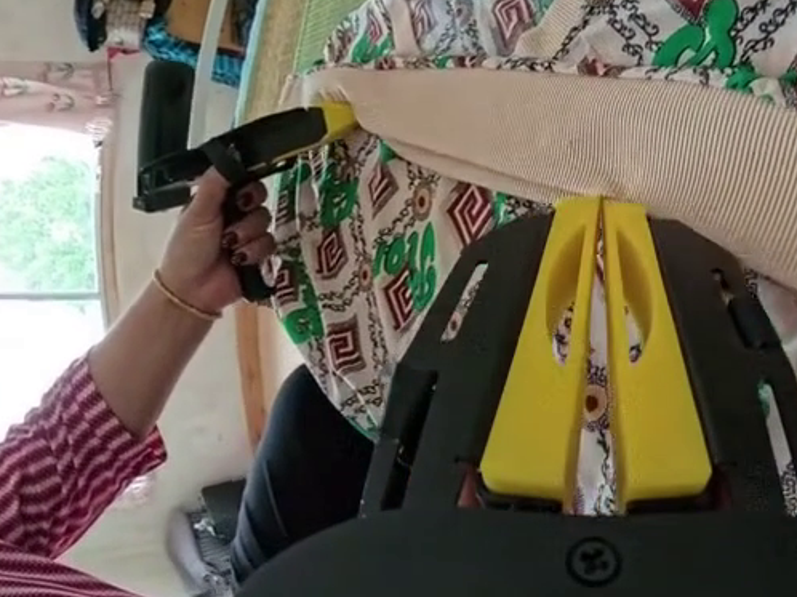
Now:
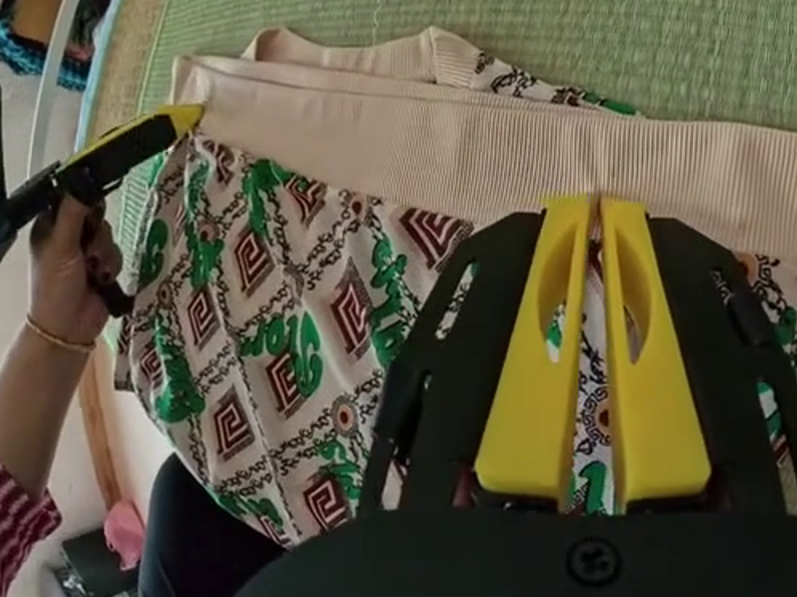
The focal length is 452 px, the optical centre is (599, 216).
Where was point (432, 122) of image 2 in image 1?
out of view
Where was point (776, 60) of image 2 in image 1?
out of view
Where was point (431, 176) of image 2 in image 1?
[562, 34]
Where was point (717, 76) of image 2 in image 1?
out of view
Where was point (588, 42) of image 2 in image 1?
out of view
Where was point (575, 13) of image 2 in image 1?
out of view
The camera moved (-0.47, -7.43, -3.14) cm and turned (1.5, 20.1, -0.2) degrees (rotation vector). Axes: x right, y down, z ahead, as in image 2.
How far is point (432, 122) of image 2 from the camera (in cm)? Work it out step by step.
Match in image 1: out of view, so can't triangulate
Estimated depth: about 25.9 cm
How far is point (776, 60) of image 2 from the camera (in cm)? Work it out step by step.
Match in image 1: out of view, so can't triangulate
Estimated depth: about 21.6 cm
